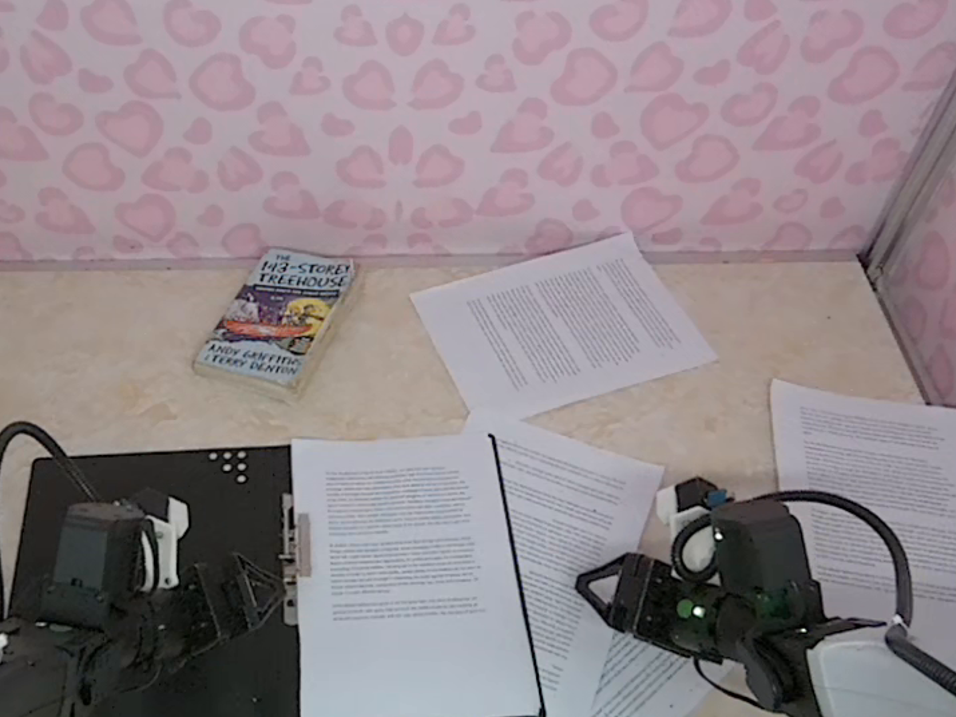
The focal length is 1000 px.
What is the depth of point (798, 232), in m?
1.257
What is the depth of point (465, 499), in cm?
101.8
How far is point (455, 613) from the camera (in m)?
0.938
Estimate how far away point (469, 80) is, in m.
1.086
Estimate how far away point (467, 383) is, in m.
1.116
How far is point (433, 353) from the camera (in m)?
1.143
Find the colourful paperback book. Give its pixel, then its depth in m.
(270, 329), 1.133 m
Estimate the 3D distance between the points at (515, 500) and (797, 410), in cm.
33.9
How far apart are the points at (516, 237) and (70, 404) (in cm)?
57.5
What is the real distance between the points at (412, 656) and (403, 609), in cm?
4.4
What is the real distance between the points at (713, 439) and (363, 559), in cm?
40.4
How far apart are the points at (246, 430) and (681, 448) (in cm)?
46.3
